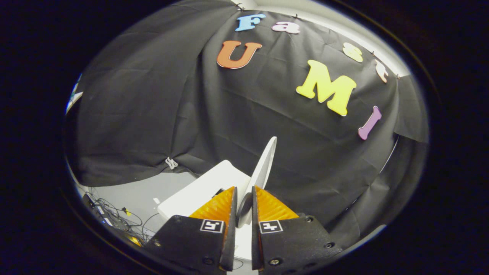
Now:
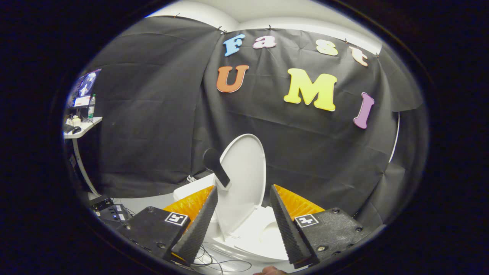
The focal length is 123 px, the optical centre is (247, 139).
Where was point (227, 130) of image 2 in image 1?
[219, 111]
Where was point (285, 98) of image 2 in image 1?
[297, 89]
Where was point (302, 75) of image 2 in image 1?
[322, 70]
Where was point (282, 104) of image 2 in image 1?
[292, 95]
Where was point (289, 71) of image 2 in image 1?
[309, 61]
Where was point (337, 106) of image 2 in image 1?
[349, 112]
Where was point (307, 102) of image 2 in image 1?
[320, 100]
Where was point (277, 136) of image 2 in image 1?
[276, 128]
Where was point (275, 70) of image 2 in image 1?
[293, 56]
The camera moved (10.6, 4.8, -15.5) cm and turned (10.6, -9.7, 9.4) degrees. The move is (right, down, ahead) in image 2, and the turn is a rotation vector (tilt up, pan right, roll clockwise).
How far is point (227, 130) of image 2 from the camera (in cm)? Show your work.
Match in image 1: (219, 111)
Lens distortion: too large to triangulate
Estimated depth ≈ 125.4 cm
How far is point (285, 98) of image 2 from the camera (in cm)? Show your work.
Match in image 1: (297, 89)
Lens distortion: too large to triangulate
Estimated depth ≈ 88.9 cm
